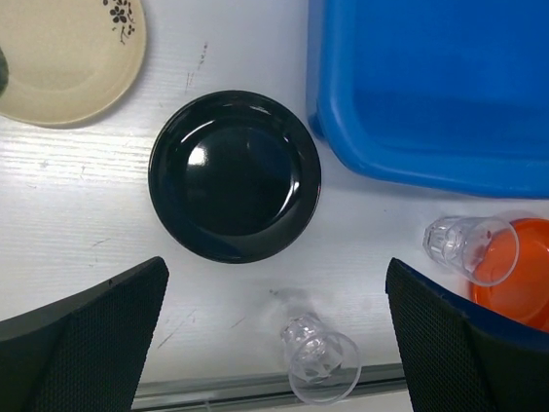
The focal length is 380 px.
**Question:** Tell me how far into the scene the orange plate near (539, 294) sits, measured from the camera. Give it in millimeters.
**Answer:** 447mm

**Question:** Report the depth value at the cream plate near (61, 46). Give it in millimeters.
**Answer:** 299mm

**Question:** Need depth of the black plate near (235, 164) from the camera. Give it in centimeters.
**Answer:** 34.1cm

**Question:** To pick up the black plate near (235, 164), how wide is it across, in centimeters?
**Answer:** 14.9cm

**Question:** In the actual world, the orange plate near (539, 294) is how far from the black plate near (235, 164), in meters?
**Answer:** 0.385m

